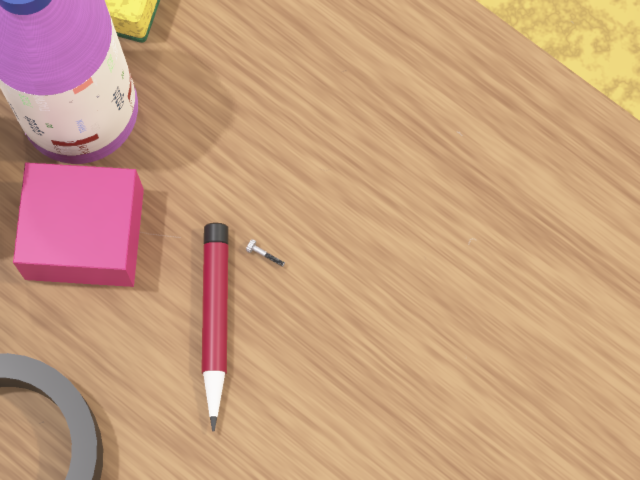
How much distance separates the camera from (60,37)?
91.1 centimetres

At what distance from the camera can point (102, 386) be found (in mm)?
1013

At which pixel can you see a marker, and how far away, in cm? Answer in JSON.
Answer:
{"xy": [215, 314], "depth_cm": 100.8}

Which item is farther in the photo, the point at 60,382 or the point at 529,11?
the point at 529,11

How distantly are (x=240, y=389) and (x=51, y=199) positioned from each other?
13.8 cm

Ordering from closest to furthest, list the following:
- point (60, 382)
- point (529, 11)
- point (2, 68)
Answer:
point (2, 68) < point (60, 382) < point (529, 11)

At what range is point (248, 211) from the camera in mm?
1036

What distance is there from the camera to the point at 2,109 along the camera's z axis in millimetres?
1056

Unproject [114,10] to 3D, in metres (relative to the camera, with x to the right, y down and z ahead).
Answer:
(-0.109, -0.122, 1.035)

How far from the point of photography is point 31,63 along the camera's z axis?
3.010 feet

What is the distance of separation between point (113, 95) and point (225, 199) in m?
0.090

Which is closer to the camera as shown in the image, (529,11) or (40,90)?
(40,90)

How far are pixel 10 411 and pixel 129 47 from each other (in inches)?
8.22

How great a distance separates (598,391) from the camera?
1.005 m

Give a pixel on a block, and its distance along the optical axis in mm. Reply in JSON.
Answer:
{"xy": [79, 224], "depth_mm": 1000}

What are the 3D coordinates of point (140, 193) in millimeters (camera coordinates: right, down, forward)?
(-95, -25, 1029)

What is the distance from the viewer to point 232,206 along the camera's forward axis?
1037 millimetres

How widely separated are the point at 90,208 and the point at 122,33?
113 millimetres

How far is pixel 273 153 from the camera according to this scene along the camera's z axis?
3.428ft
